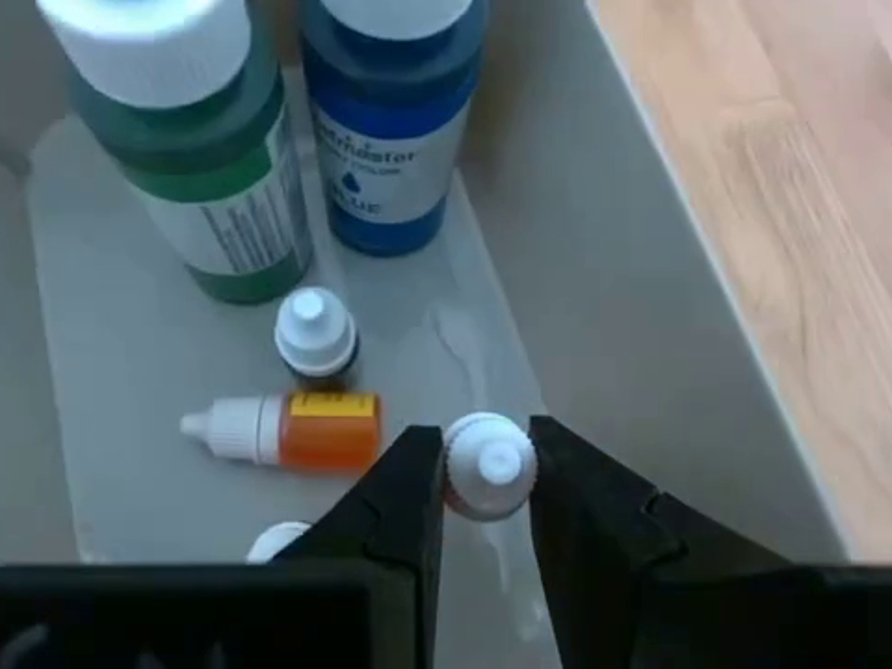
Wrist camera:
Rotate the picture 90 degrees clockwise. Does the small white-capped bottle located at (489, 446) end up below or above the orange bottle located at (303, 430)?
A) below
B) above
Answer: A)
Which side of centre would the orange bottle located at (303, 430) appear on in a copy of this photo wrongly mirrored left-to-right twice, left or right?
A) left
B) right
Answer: A)
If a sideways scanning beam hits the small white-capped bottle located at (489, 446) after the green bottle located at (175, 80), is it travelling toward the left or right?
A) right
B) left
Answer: A)
